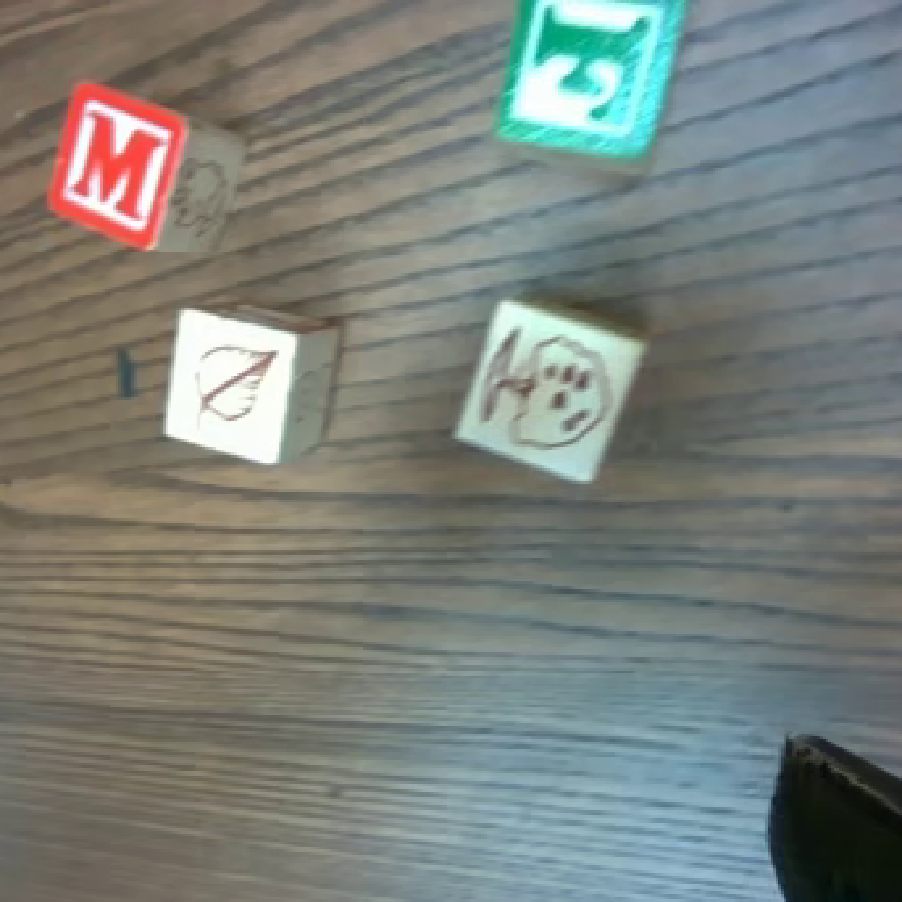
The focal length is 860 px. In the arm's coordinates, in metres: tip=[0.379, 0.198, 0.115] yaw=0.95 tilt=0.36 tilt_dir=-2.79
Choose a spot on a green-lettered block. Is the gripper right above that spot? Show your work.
Green-lettered block: pixel (593, 56)
Where the gripper would land: (508, 504)
Offset right in the picture ≈ 0.016 m
Offset up in the picture ≈ 0.093 m
Picture right, in the arm's axes = (cos(yaw), sin(yaw)) = (cos(0.95), sin(0.95)) = (0.582, 0.813)
Picture up, in the arm's axes = (-sin(yaw), cos(yaw)) = (-0.813, 0.582)
Move = offset right * picture right + offset up * picture up = 0.016 * (0.582, 0.813) + 0.093 * (-0.813, 0.582) = (-0.066, 0.067) m
Target = tip + move = (0.379, 0.198) + (-0.066, 0.067) = (0.313, 0.265) m
Length of the move = sqrt((-0.066)^2 + 0.067^2) = 0.094 m
Lined up (within 0.02 m)? 0.094 >= 0.02, so no
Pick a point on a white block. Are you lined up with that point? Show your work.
White block: pixel (558, 358)
Where the gripper would land: (508, 504)
Offset right in the picture ≈ 0.012 m
Offset up in the picture ≈ 0.038 m
Picture right, in the arm's axes = (cos(yaw), sin(yaw)) = (cos(0.95), sin(0.95)) = (0.582, 0.813)
Picture up, in the arm's axes = (-sin(yaw), cos(yaw)) = (-0.813, 0.582)
Move = offset right * picture right + offset up * picture up = 0.012 * (0.582, 0.813) + 0.038 * (-0.813, 0.582) = (-0.024, 0.032) m
Target = tip + move = (0.379, 0.198) + (-0.024, 0.032) = (0.355, 0.230) m
Length of the move = sqrt((-0.024)^2 + 0.032^2) = 0.040 m
Lined up (within 0.02 m)? 0.040 >= 0.02, so no
